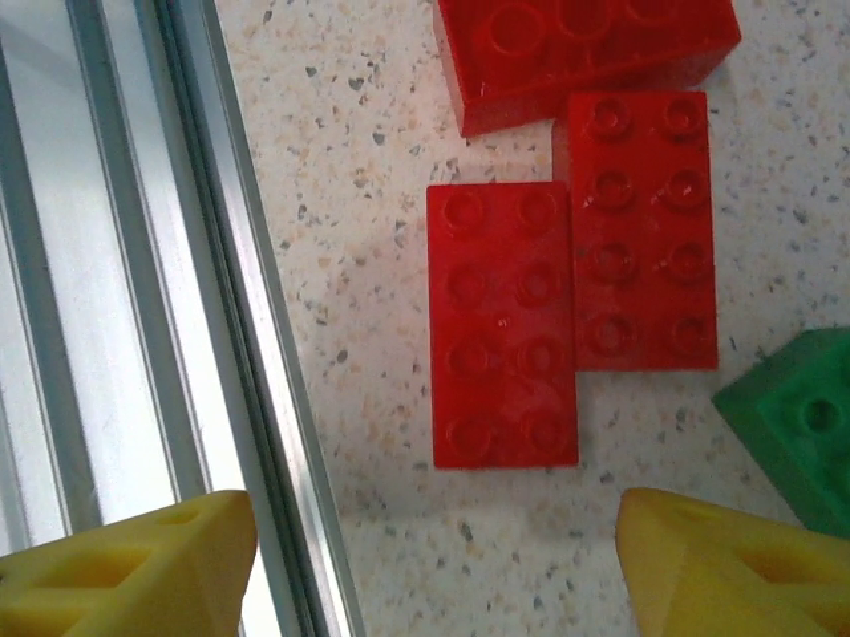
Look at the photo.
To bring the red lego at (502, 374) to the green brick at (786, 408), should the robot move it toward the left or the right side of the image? Right.
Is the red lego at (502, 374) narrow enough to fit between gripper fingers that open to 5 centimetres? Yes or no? Yes.
